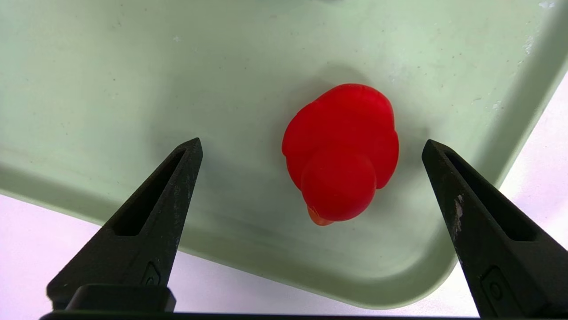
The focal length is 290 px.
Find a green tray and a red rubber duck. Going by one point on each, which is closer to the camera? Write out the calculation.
Green tray: at (135, 76), depth: about 12.8 cm
Red rubber duck: at (340, 142), depth: about 10.2 cm
Comparison: 10.2 < 12.8
Closer to the camera: red rubber duck
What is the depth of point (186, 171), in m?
0.102
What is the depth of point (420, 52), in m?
0.120
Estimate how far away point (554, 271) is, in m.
0.063
